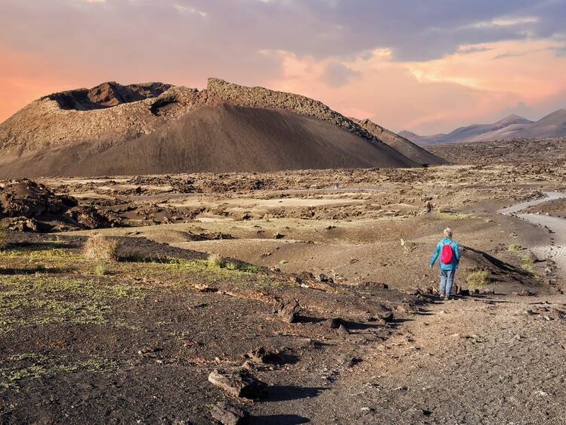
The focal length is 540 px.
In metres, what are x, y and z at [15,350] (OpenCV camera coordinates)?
(-3.29, 1.70, 6.63)

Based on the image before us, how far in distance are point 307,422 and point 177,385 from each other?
1541 mm

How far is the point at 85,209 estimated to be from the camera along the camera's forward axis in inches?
1403

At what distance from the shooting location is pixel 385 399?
610 centimetres

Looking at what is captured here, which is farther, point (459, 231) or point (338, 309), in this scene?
point (459, 231)

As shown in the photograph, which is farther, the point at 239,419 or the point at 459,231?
the point at 459,231

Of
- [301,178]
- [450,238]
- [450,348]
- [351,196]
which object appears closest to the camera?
[450,348]

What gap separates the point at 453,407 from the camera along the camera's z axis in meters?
5.90

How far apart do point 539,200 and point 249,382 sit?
43173 millimetres

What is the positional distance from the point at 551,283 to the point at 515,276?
1.06 meters

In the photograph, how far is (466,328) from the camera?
29.6 ft

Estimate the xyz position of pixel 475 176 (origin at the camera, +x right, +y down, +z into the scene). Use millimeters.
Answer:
(25403, -4730, 71081)

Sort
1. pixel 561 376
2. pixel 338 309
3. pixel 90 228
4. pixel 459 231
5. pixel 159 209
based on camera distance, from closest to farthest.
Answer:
pixel 561 376, pixel 338 309, pixel 459 231, pixel 90 228, pixel 159 209

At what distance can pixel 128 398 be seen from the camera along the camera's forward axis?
552 cm

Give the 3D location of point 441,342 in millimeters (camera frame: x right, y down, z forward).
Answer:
(2466, 2014, 8377)

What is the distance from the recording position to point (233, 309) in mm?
9687

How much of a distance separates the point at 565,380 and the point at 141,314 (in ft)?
20.2

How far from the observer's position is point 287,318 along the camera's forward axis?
363 inches

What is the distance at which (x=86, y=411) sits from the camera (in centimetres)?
514

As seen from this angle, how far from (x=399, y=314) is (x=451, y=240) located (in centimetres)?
314

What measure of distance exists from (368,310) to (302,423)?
5.46 m

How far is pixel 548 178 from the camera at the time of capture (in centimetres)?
6515

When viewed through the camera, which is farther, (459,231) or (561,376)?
(459,231)
